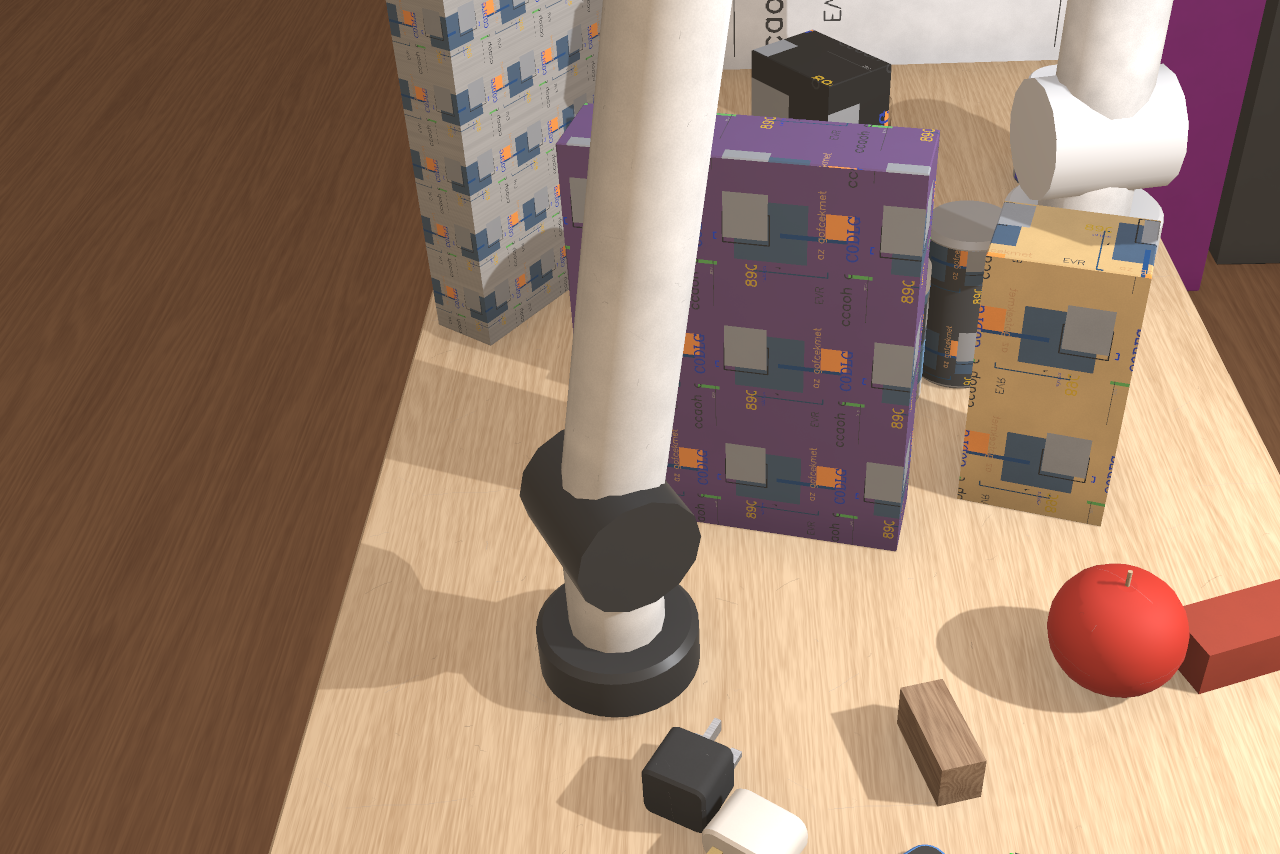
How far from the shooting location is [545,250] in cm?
109.9

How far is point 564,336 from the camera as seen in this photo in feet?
3.578

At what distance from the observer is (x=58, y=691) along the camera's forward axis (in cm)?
185.9

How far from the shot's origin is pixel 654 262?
2.091 feet

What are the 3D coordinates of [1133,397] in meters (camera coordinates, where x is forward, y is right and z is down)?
(0.994, 0.352, -0.021)

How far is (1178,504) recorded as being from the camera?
90.2 cm

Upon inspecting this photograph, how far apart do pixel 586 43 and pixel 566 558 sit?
489 mm

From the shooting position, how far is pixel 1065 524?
893 millimetres

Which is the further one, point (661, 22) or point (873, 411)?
point (873, 411)

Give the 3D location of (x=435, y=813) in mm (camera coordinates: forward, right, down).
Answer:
(739, -108, 205)

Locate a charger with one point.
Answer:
[689,777]

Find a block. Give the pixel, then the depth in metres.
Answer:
[941, 742], 0.723 metres

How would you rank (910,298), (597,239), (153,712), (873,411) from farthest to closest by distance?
(153,712), (873,411), (910,298), (597,239)

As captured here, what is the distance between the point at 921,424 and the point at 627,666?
0.325 metres

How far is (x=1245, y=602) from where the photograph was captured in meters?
0.788

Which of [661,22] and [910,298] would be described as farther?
[910,298]

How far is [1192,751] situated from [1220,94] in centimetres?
178.6

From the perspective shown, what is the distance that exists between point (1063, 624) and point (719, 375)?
0.791 feet

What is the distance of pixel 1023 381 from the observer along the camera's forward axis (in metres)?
0.845
